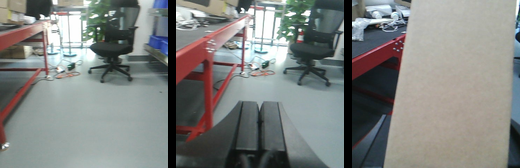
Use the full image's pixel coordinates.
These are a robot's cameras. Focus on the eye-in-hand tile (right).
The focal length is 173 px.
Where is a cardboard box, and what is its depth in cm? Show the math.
Location: (455, 84)
Edges: (398, 81), (511, 87)
Apparent span = √((511 − 398)² + (87 − 81)²) = 113 px
True span ≈ 5.1 cm
Distance from the camera = focal length × true span ÷ apparent span = 173 × 5.1 ÷ 113 = 7.8 cm
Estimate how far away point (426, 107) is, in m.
0.077
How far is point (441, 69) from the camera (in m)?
0.080
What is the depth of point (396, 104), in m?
0.076
